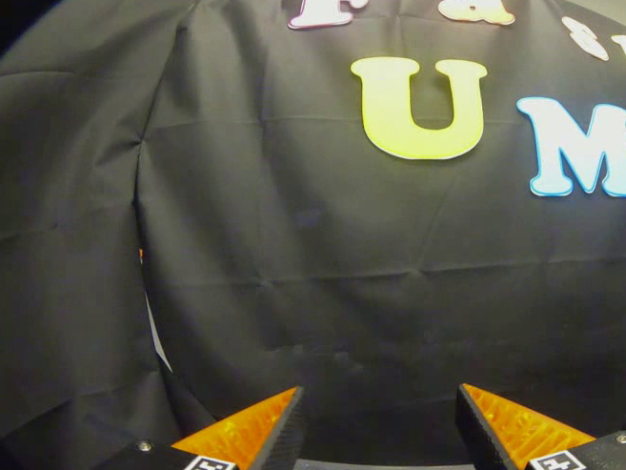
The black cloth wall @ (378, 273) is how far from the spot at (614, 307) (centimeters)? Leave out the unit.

64.1

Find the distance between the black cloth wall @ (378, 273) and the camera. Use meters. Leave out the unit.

0.629

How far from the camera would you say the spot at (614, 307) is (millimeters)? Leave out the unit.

496

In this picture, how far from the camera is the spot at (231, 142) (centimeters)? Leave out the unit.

63.3

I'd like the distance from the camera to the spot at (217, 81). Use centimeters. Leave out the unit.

63.8

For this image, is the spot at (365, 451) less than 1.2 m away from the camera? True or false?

true

